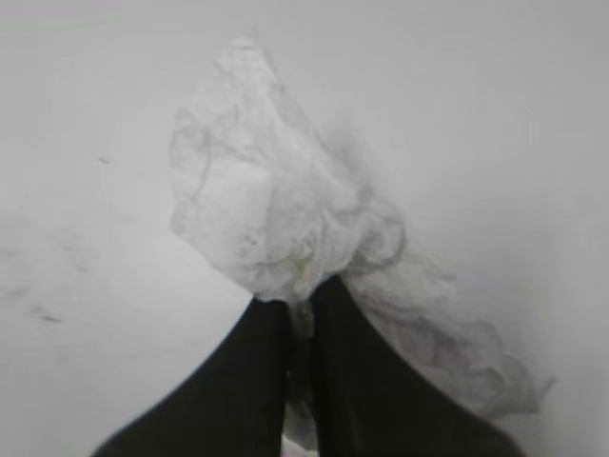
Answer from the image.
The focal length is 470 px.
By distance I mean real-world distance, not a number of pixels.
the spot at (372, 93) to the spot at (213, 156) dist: 3.8 inches
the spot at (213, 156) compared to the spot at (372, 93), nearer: the spot at (213, 156)
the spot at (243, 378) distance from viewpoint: 2.9 inches
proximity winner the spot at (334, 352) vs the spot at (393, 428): the spot at (393, 428)
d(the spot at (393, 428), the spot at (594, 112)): 7.8 inches
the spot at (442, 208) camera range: 8.1 inches
